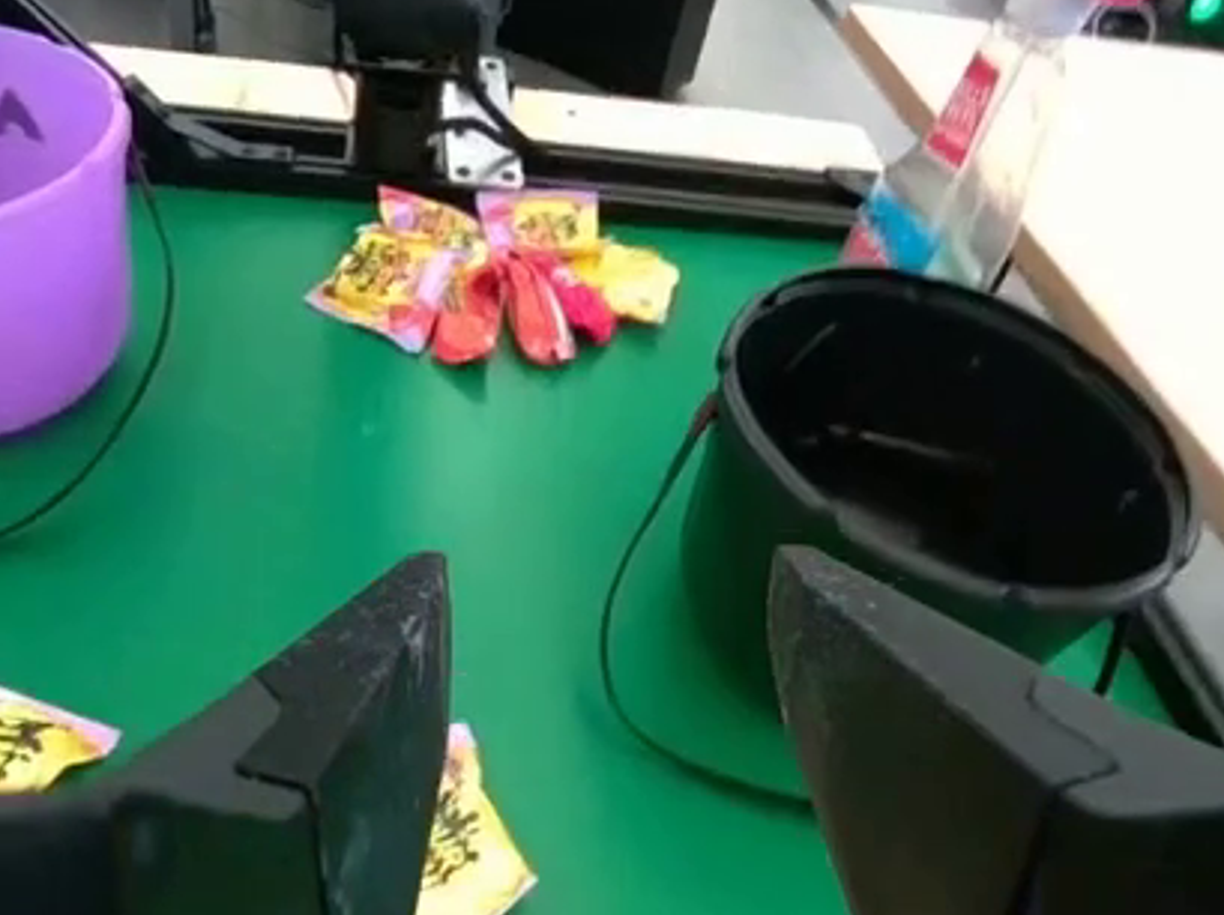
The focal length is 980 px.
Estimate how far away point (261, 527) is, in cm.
43.9
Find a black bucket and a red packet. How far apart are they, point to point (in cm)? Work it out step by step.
Black bucket: at (938, 447), depth ≈ 45.6 cm
Red packet: at (537, 318), depth ≈ 54.9 cm
Gap across the image ≈ 20.0 cm
Depth gap = 54.9 − 45.6 = 9.3 cm
Total distance = √(gap across the image² + depth gap²) = √(20.0² + 9.3²) = 22.1 cm
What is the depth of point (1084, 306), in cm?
64.8
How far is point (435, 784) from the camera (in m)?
0.096
